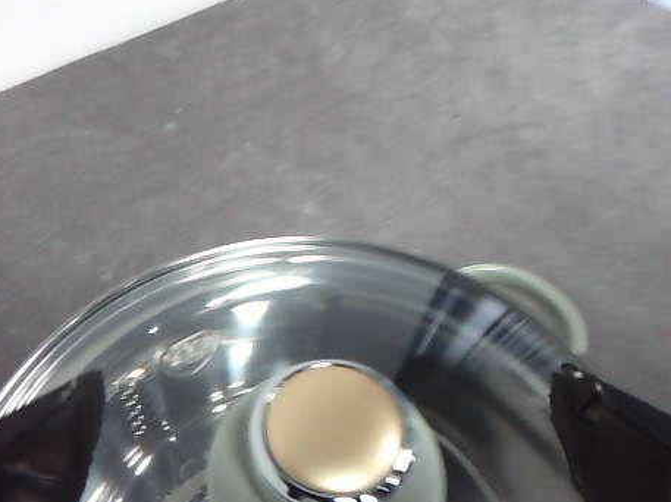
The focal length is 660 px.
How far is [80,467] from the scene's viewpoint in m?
0.12

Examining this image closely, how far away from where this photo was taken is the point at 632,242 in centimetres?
52.2

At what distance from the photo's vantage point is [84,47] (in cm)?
63.5

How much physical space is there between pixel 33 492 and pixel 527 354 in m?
0.23

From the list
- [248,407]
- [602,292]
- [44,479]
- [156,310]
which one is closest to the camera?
[44,479]

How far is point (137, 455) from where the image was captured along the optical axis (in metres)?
0.26

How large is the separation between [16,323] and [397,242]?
267 millimetres

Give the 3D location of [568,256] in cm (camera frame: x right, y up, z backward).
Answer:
(17.7, -0.4, -50.9)

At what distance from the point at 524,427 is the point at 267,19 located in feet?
1.78

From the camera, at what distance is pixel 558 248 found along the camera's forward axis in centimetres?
51.3

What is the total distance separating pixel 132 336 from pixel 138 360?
10 mm

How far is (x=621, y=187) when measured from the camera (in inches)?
22.28

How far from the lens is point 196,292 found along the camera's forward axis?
29.5 cm

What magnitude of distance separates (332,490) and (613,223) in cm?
42.7

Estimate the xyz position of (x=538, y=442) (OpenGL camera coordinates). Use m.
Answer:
(0.085, -0.080, -0.280)

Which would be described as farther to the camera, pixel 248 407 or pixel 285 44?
pixel 285 44

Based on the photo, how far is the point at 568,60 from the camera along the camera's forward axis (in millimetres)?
693

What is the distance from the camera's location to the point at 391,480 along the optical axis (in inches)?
7.28

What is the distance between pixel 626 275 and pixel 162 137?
38.3 cm

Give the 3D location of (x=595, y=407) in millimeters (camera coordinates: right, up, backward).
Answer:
(45, -27, -115)

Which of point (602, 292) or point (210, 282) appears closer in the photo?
point (210, 282)

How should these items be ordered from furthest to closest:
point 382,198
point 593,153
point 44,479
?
point 593,153 > point 382,198 > point 44,479

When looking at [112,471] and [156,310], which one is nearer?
[112,471]
